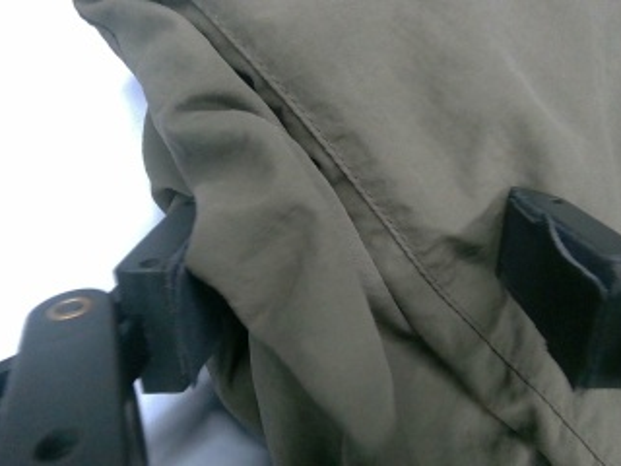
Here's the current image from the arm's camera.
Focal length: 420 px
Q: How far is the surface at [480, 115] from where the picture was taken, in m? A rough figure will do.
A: 0.11
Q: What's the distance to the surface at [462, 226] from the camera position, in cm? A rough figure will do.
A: 10
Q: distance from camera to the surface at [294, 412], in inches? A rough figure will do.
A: 4
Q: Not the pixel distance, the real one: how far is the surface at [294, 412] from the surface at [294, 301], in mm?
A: 24
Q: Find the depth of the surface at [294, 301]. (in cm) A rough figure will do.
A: 9
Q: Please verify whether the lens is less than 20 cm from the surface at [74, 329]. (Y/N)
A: Y
